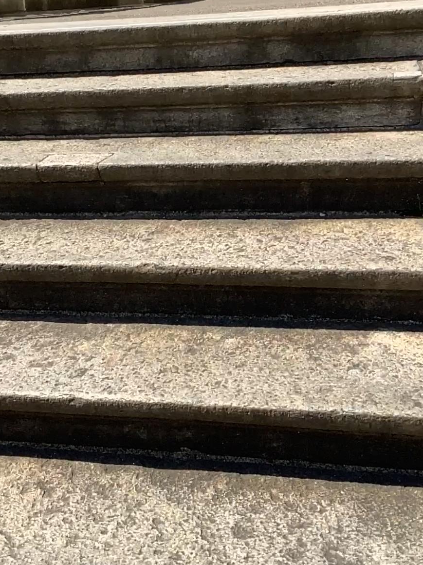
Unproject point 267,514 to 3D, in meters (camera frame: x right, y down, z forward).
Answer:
(0.09, 0.39, 1.32)

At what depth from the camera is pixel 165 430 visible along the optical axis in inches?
57.8

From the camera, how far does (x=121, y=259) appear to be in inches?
67.2

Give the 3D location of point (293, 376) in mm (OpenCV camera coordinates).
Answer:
(152, 173, 1462)

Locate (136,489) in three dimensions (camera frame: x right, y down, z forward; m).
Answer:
(-0.13, 0.37, 1.41)

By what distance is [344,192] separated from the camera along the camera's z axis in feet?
6.25

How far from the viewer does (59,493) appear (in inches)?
55.6

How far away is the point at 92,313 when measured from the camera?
178 cm

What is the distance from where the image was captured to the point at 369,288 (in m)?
1.61

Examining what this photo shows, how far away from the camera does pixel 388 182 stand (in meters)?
1.88

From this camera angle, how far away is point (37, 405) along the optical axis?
149 cm

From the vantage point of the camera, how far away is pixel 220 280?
1657 mm

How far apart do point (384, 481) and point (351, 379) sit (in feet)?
0.60
